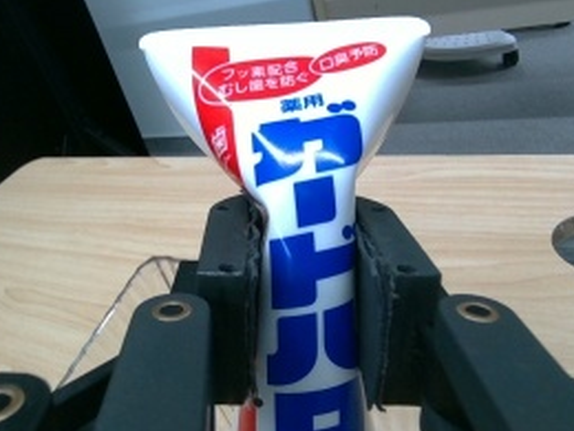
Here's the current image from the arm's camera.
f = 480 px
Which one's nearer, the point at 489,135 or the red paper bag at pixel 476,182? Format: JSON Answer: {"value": null}
